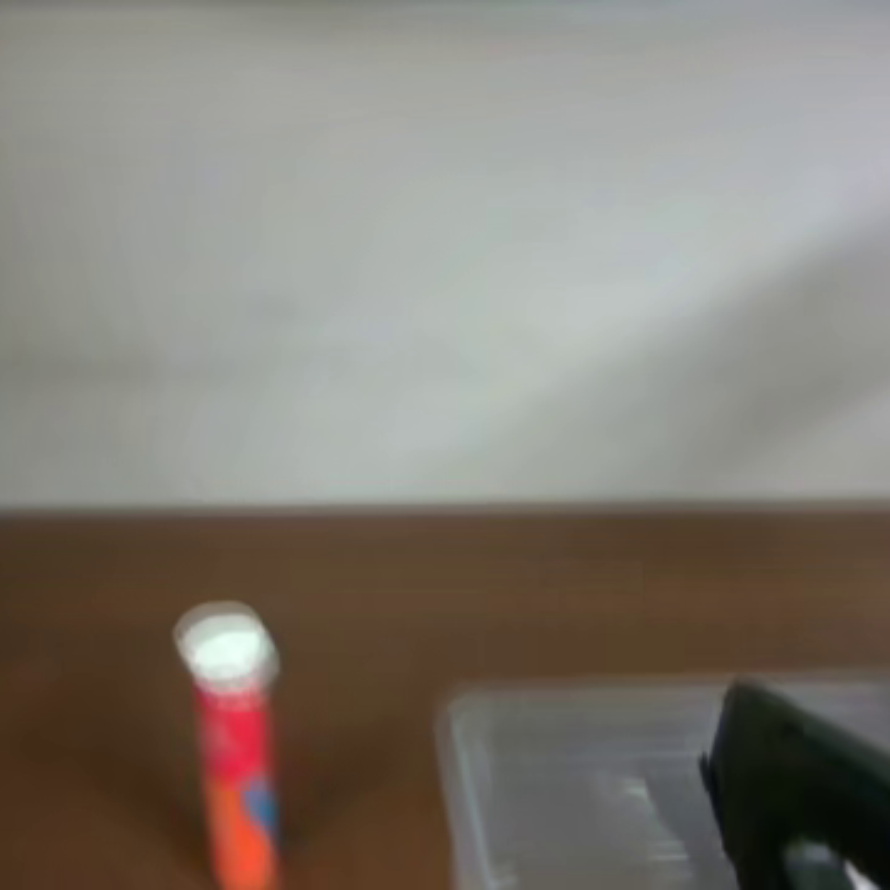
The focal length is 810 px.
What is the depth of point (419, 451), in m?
0.672
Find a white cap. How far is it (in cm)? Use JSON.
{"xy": [221, 639], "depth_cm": 32.9}
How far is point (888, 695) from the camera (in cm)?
34.4
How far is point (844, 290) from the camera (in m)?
0.615
